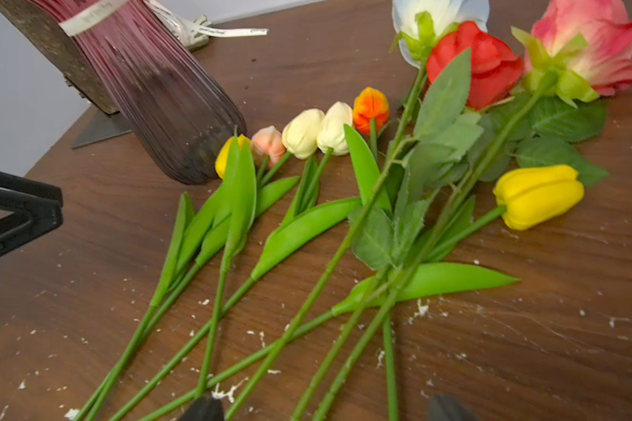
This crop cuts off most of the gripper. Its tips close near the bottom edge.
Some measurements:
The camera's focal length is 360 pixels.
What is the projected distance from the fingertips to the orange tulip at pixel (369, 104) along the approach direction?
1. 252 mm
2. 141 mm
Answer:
1.
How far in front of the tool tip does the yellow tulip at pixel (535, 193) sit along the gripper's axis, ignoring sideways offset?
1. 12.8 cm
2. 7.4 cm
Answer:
1.
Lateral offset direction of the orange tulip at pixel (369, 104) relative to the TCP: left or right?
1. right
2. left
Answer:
1.
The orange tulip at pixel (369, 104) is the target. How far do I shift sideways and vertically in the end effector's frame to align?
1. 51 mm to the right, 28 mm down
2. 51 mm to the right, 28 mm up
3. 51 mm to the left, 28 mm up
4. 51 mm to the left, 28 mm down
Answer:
2.
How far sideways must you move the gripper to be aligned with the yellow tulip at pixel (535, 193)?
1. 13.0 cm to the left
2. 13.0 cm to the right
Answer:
2.
